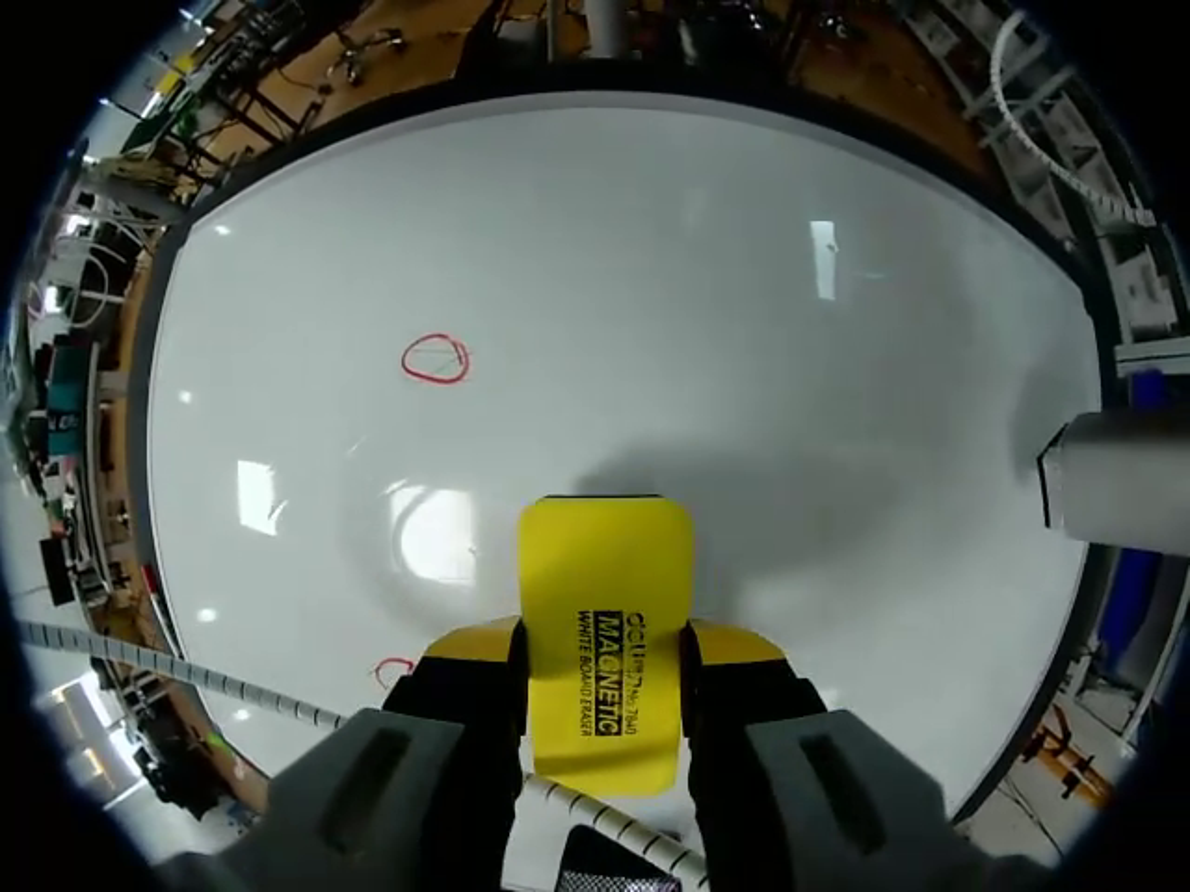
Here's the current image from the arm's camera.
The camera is 6 inches above the table.
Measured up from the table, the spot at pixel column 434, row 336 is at 0 inches.
